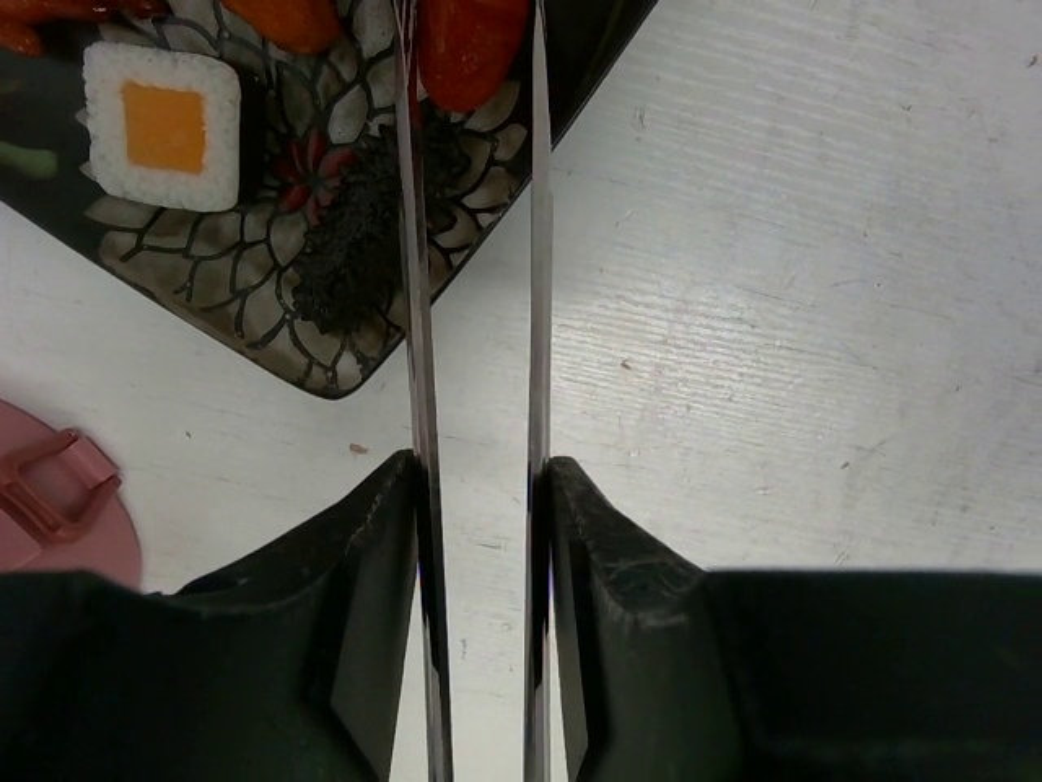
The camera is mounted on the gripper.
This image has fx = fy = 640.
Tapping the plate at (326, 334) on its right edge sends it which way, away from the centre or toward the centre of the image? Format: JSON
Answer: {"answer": "away from the centre"}
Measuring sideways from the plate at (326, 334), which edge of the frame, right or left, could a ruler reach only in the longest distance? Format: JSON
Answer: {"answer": "right"}
